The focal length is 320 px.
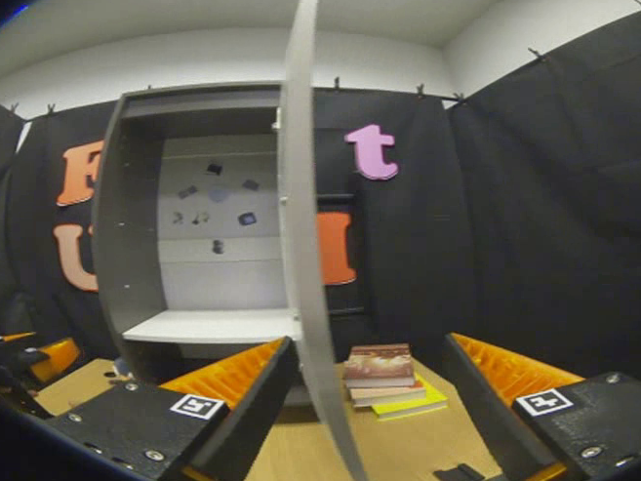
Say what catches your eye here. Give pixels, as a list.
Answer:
- cabinet door (303,253)

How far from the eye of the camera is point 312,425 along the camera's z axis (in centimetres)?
60.2

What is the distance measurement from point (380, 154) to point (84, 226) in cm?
123.4

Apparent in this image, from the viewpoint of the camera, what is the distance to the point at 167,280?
89.5cm

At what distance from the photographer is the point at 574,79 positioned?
0.702 m

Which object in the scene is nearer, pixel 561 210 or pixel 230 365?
pixel 230 365

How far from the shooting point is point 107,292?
0.565 metres

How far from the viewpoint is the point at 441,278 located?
3.943 feet

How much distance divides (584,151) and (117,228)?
52.54 inches

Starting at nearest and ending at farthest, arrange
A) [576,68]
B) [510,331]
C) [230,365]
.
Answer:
[230,365] → [576,68] → [510,331]

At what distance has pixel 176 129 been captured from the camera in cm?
74.8

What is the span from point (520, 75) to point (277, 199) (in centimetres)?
110.6

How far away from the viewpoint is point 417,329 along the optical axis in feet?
3.844

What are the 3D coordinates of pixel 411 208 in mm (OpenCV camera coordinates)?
(354, -146, 1213)

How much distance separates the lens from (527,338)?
96.3 centimetres

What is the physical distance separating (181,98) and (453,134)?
3.907ft

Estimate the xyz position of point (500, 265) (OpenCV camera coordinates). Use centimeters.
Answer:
(70.3, 11.1, 111.9)

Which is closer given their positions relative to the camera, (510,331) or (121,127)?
(121,127)
